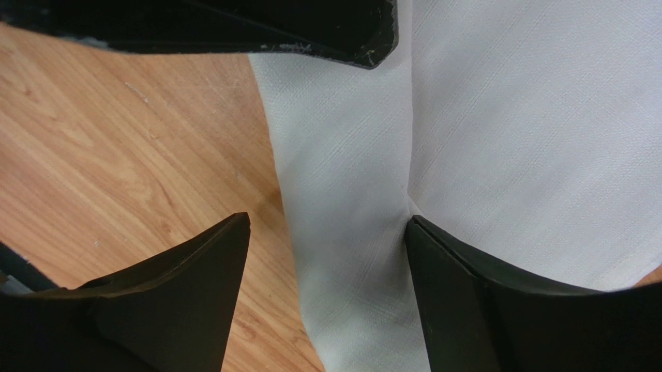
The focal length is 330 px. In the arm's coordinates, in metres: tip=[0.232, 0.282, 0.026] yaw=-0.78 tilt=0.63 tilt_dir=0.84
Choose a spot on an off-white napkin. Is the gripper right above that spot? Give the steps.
Off-white napkin: pixel (505, 117)
Going straight down, the gripper lands at: (325, 223)
Error right in the image ≈ 0.079 m
Error up in the image ≈ 0.046 m
Image right, in the arm's axes = (cos(yaw), sin(yaw)) = (cos(-0.78), sin(-0.78)) = (0.711, -0.703)
Image up, in the arm's axes = (-sin(yaw), cos(yaw)) = (0.703, 0.711)
Move = error right · image right + error up · image up = 0.079 · (0.711, -0.703) + 0.046 · (0.703, 0.711) = (0.089, -0.023) m
New position = tip + move = (0.232, 0.282) + (0.089, -0.023) = (0.321, 0.259) m
Length of the move = √(0.089² + (-0.023)²) = 0.092 m
Lined up (within 0.02 m)? 0.092 ≥ 0.02, so no
